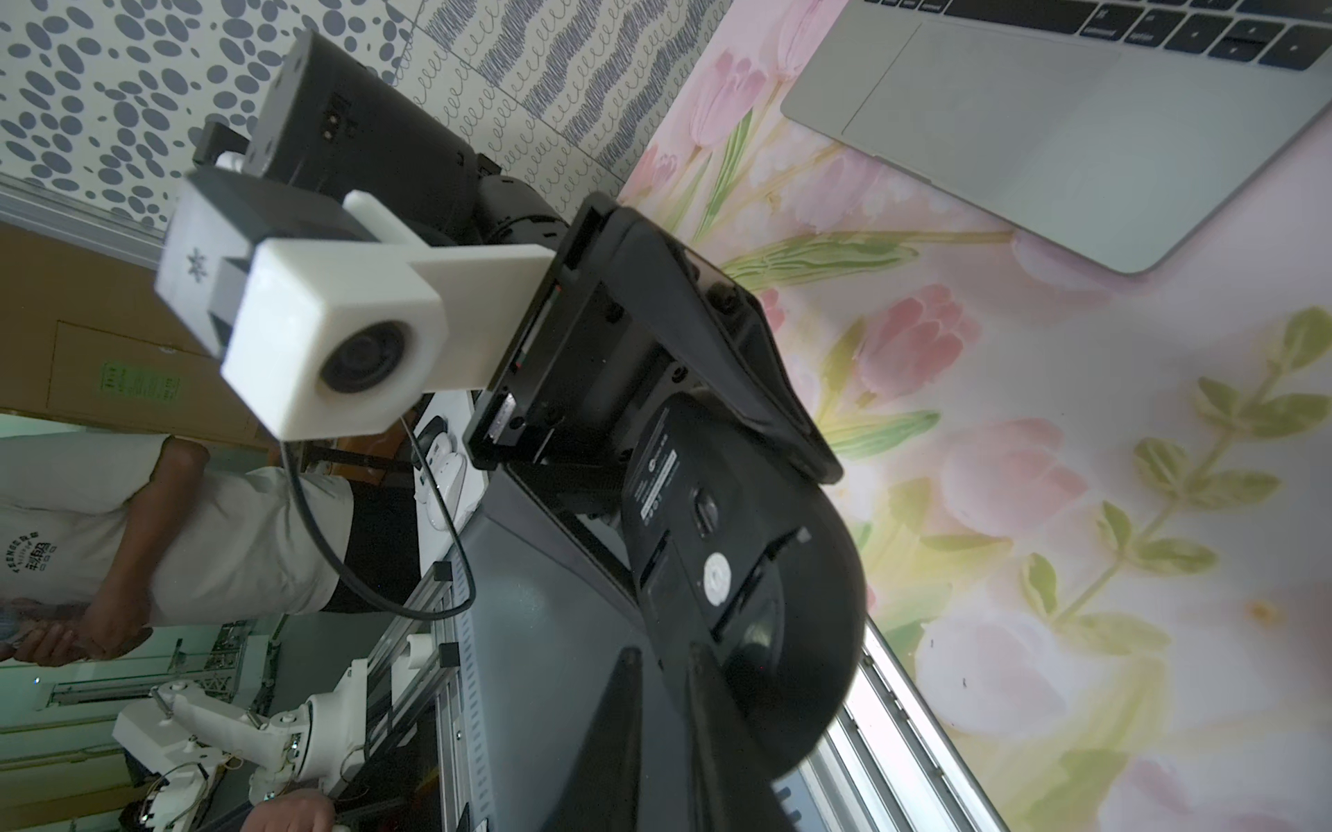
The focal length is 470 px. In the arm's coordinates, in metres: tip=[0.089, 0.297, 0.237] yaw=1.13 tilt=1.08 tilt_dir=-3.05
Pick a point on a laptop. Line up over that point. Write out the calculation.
Laptop: pixel (1084, 116)
Where the gripper would land: (962, 639)
Error right in the picture ≈ 0.117 m
Error up in the picture ≈ 0.245 m
Picture right, in the arm's axes = (cos(yaw), sin(yaw)) = (cos(1.13), sin(1.13)) = (0.427, 0.904)
Picture up, in the arm's axes = (-sin(yaw), cos(yaw)) = (-0.904, 0.427)
Move = error right · picture right + error up · picture up = 0.117 · (0.427, 0.904) + 0.245 · (-0.904, 0.427) = (-0.172, 0.210) m
Goal = tip + move = (0.089, 0.297) + (-0.172, 0.210) = (-0.083, 0.507) m
Distance to move = √((-0.172)² + 0.210²) = 0.271 m
Already lined up (within 0.02 m)? 0.271 ≥ 0.02, so no
